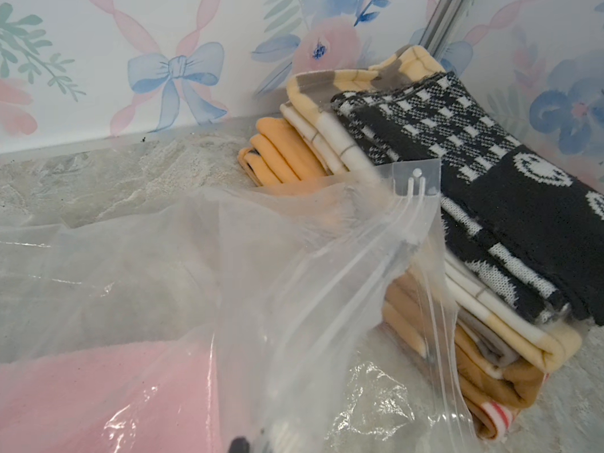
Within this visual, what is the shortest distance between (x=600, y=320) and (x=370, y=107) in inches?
11.55

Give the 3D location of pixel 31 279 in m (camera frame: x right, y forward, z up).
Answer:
(-0.265, 0.343, -0.049)

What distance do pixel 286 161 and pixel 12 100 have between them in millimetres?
342

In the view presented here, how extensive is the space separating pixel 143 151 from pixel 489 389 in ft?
1.558

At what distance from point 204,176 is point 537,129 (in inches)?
22.33

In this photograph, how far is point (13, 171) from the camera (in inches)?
16.40

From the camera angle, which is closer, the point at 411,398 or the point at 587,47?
the point at 411,398

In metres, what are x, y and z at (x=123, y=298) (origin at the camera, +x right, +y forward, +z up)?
(-0.180, 0.362, -0.067)

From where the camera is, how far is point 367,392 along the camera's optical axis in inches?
15.17

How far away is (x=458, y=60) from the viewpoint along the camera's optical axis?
0.786 metres

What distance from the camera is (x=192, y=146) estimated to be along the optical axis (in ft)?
1.772

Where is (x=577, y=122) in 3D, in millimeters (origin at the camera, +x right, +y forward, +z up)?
(419, 660, 149)

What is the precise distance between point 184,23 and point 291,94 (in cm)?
16.5

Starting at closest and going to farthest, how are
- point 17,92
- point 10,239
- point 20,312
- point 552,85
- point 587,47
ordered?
point 20,312 → point 10,239 → point 17,92 → point 587,47 → point 552,85

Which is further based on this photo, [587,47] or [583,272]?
[587,47]

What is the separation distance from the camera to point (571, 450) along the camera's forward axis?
0.420 metres

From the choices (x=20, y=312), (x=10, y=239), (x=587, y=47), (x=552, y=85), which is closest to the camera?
(x=20, y=312)

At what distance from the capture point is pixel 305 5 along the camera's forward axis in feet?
1.926

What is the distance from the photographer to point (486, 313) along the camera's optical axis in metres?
0.397

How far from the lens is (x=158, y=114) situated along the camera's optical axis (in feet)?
1.813

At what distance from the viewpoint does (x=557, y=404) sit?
1.480 ft

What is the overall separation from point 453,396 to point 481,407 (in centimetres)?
3.1

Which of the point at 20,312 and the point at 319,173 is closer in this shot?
the point at 20,312
